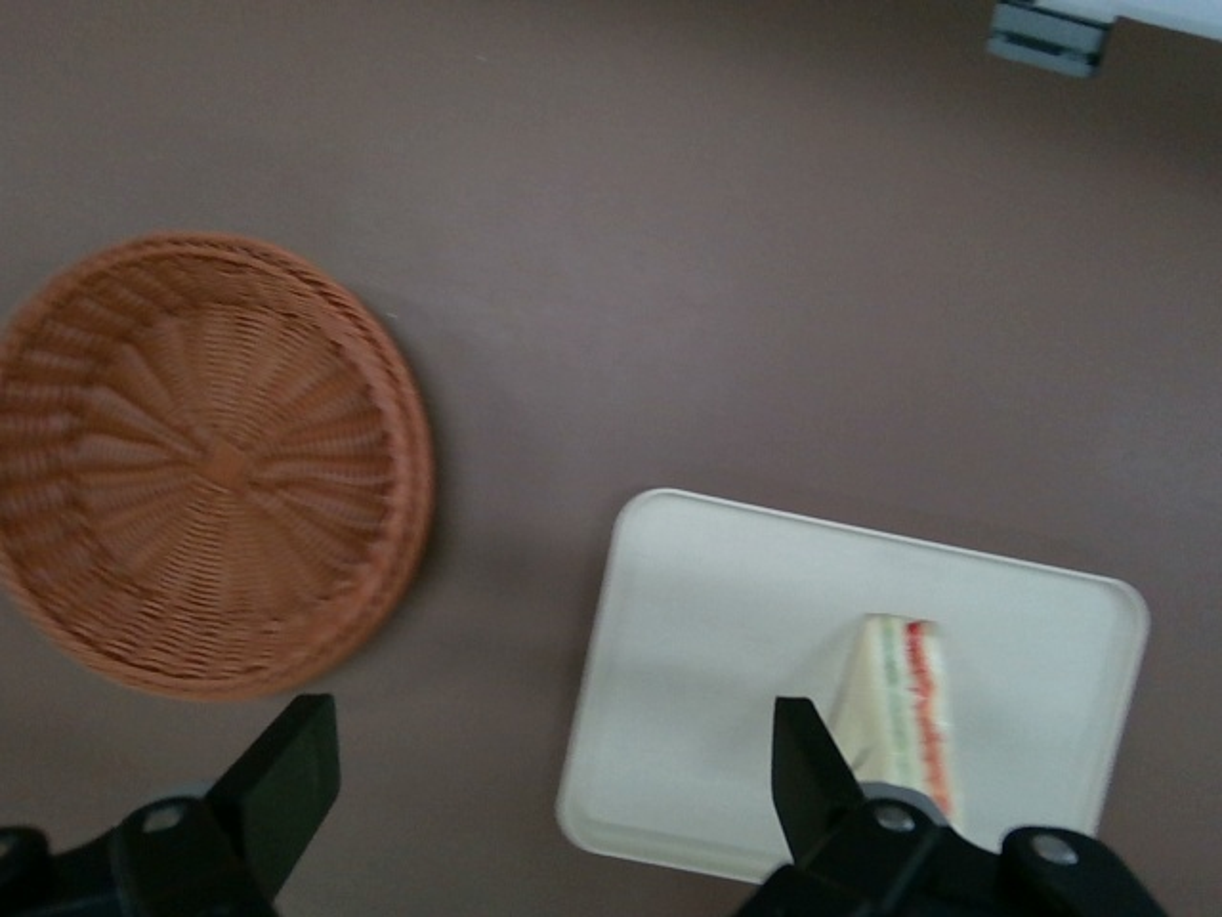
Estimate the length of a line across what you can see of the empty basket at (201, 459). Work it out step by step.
Real size ≈ 28.9 cm
Edge pixels: (217, 235), (217, 698)
Size in pixels = 698 - 235 = 463 px
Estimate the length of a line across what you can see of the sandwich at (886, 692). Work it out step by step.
Real size ≈ 11.4 cm
Edge pixels: (880, 615), (895, 784)
Size in pixels = sqrt((895 - 880)^2 + (784 - 615)^2) = 170 px
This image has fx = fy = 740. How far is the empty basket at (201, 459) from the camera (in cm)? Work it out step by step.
Depth = focal length * real size / size in pixels = 740 * 28.9 / 463 = 46.2 cm
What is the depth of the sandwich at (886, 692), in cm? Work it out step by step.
Depth = focal length * real size / size in pixels = 740 * 11.4 / 170 = 49.6 cm
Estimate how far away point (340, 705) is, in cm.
52.4
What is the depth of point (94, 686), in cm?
52.2
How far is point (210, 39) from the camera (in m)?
0.494
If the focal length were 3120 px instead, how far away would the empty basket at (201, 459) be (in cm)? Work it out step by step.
Depth = focal length * real size / size in pixels = 3120 * 28.9 / 463 = 194.7 cm
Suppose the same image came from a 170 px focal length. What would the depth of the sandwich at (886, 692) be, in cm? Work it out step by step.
Depth = focal length * real size / size in pixels = 170 * 11.4 / 170 = 11.4 cm
